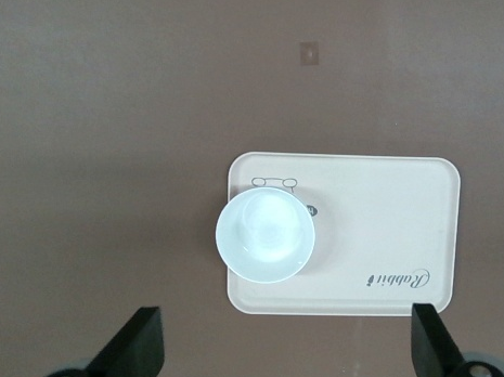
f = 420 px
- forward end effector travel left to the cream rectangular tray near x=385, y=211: 39.8 cm.
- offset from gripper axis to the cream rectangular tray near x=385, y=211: Right by 10.3 cm; down by 5.0 cm.
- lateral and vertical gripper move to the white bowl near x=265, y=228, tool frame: Left by 5.6 cm; down by 6.7 cm.
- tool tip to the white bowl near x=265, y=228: 38.7 cm.
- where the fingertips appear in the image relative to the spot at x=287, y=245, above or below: Below.
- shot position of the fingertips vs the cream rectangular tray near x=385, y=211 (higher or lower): Lower.
